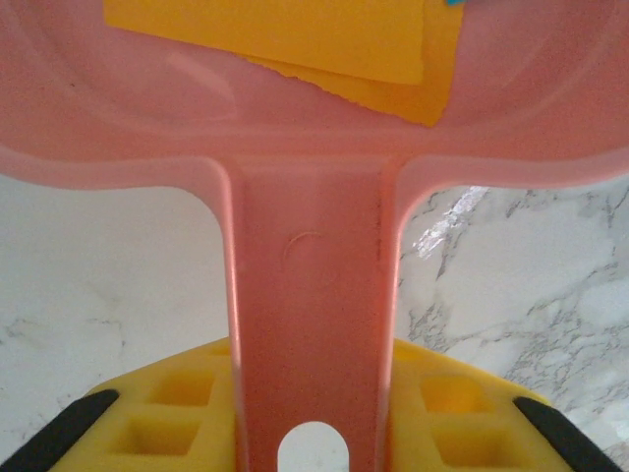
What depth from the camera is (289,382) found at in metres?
0.066

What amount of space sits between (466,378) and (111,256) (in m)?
0.109

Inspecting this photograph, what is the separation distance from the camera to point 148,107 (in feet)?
0.299

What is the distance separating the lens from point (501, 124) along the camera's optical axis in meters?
0.086

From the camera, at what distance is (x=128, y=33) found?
8.7 centimetres

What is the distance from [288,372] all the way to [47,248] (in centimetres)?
10.1

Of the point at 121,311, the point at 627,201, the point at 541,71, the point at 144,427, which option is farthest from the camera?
the point at 121,311

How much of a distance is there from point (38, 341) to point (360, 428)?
0.136 meters

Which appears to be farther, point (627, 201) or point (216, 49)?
point (627, 201)

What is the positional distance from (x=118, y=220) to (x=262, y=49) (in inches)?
2.73

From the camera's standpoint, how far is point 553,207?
113mm

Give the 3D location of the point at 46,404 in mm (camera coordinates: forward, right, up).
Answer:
(159, -111, -71)

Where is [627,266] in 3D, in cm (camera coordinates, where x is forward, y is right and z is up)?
(12.2, 10.1, -1.0)

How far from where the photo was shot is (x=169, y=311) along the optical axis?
134 millimetres

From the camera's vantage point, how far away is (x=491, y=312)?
0.433 feet

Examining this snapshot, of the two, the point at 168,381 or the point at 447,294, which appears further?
the point at 447,294

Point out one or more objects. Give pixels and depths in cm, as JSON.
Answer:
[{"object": "pink dustpan", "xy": [310, 296], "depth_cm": 6.2}]

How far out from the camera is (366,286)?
0.201ft
